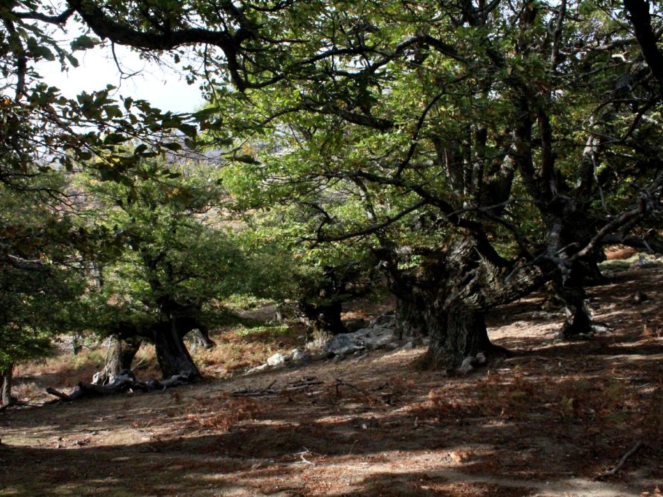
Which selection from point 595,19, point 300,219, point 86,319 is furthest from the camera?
point 300,219

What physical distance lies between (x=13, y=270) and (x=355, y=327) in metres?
17.1

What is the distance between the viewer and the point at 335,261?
15.4 m

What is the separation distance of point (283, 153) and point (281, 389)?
5337 mm

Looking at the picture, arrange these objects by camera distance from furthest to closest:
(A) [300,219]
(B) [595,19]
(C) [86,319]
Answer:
(A) [300,219]
(C) [86,319]
(B) [595,19]

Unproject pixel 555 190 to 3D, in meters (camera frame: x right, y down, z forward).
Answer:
(3.59, -0.93, 8.77)

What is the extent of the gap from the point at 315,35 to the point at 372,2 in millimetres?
1276

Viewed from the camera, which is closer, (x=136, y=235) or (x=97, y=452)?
(x=136, y=235)

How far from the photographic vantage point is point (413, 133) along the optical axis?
26.9 ft

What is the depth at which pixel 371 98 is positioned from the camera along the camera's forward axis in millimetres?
5145

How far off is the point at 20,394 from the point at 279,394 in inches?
724

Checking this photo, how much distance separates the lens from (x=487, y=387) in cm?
913

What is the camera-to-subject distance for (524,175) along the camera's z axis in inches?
370

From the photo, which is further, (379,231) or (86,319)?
(86,319)

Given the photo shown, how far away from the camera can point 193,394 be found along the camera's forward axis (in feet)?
45.8

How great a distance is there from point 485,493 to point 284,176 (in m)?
7.06

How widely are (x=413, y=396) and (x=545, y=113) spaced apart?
5102 millimetres

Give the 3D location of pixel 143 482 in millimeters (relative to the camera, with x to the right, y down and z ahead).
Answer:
(-2087, 2585, 5929)

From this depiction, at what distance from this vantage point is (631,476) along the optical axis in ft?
18.1

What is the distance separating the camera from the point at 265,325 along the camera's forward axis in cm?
2050

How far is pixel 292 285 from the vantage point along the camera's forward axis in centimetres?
1931

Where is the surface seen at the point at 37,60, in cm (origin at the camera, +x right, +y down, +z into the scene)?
(-244, -156, 441)

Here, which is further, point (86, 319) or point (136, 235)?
point (86, 319)
